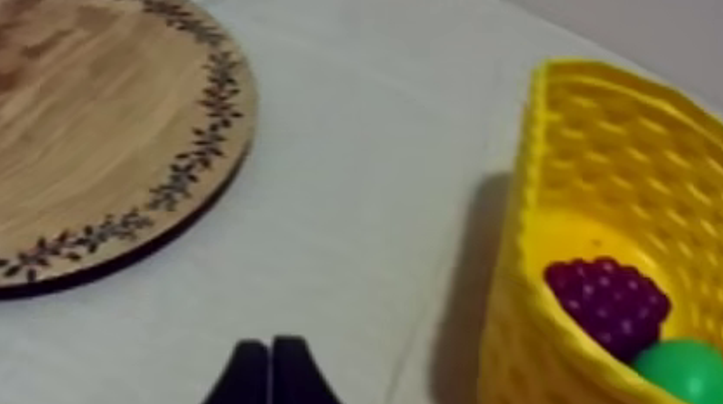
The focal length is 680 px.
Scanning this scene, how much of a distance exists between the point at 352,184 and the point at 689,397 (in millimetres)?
224

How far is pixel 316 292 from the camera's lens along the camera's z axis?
13.29 inches

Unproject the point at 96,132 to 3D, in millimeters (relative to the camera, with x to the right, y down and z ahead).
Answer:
(-152, -40, 366)

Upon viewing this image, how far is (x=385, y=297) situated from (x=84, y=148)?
0.609ft

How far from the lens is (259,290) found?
329 mm

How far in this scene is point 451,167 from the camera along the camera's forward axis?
43.4 centimetres

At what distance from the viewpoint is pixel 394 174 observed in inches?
16.30

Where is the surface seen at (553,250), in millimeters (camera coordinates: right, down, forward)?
(119, 30, 404)

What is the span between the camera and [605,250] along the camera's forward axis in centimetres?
41.6

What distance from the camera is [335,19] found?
525 mm

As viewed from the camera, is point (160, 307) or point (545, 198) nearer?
point (160, 307)

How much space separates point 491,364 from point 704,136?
0.685 ft

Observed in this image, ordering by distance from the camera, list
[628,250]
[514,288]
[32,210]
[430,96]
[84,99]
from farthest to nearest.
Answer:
[430,96], [628,250], [84,99], [32,210], [514,288]

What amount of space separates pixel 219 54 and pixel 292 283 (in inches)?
6.97

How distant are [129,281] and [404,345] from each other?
0.139 metres

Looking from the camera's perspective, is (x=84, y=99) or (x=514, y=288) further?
(x=84, y=99)

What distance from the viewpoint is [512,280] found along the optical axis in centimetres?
25.1

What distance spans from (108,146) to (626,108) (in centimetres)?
30.4

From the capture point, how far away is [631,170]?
0.405 m

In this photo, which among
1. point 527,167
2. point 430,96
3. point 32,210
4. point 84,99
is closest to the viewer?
point 527,167

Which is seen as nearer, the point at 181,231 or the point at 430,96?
the point at 181,231

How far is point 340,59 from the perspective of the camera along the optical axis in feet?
1.594

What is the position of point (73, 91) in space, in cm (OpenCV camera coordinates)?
(-17.7, -7.0, 38.6)
